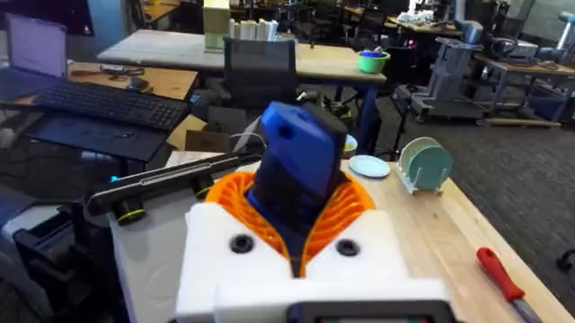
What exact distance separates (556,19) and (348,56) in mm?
3243

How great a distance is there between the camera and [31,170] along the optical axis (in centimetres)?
211.1

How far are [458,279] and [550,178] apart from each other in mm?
2817

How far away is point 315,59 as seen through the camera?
89.01 inches

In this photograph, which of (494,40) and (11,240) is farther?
(494,40)

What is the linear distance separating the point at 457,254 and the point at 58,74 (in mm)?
1696

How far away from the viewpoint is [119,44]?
84.44 inches

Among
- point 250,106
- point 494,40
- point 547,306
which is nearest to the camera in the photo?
point 547,306

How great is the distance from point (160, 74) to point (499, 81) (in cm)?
332.7

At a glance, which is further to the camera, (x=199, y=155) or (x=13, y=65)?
(x=13, y=65)

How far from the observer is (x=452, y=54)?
11.190 ft

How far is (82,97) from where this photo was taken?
3.381ft

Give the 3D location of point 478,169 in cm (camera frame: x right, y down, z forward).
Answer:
(155.3, 10.4, 272.9)

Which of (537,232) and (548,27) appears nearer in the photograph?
(537,232)

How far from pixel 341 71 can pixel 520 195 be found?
1655mm

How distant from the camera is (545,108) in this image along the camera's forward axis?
12.769ft

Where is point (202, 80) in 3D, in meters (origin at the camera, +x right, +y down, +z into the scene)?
(-0.526, -0.453, 1.947)

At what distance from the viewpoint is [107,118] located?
3.230 ft

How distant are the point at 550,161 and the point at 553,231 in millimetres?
1235

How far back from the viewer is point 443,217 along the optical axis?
762 mm

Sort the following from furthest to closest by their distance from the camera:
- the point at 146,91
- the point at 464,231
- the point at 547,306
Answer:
the point at 146,91, the point at 464,231, the point at 547,306

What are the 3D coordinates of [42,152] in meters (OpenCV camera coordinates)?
(-1.730, -0.025, 2.282)

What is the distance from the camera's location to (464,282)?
595 millimetres
